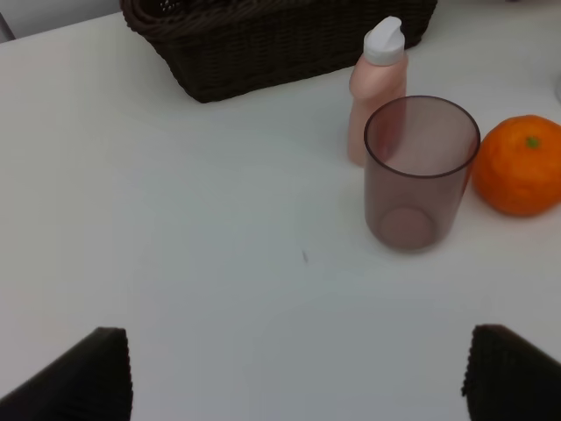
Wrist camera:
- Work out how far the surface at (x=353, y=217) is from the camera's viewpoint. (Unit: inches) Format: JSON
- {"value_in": 17}
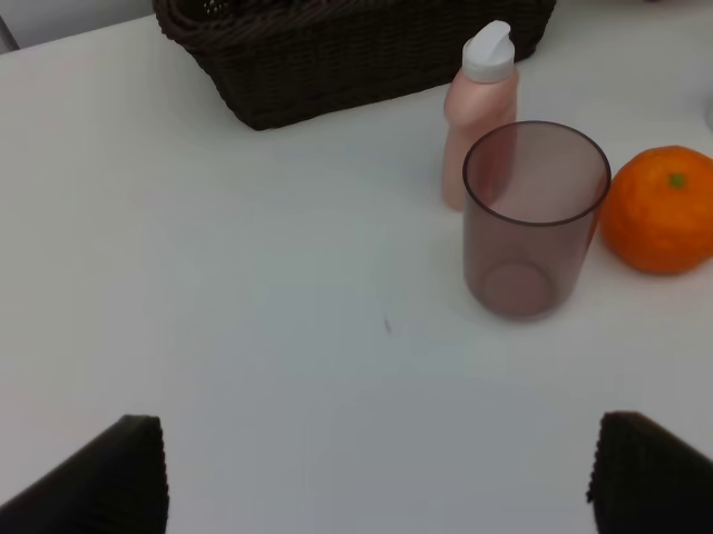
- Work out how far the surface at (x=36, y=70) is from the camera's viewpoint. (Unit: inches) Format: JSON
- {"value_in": 22}
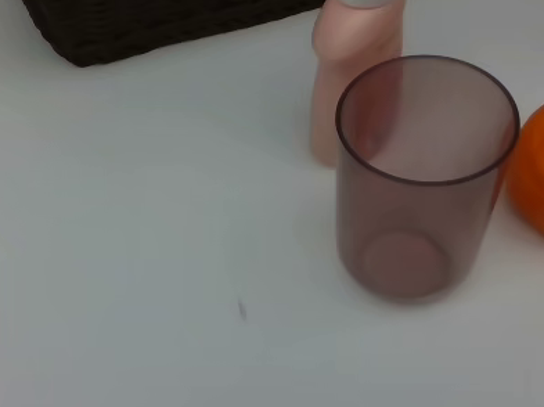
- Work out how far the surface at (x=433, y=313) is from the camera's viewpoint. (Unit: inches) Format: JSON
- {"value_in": 16}
